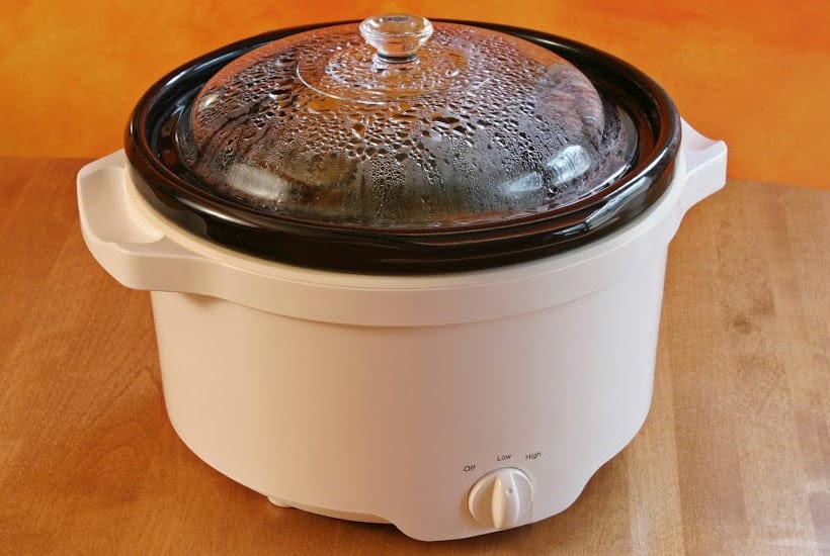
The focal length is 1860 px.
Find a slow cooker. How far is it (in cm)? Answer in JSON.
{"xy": [402, 262], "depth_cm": 93.8}
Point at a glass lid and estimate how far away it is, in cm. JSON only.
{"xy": [402, 128], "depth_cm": 101.1}
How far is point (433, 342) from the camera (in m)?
0.964
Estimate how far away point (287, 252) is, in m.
0.949
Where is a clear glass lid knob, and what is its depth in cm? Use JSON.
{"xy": [396, 35], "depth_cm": 106.3}
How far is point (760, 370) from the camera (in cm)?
121.4
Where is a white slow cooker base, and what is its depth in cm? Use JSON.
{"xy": [402, 360], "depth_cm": 97.1}
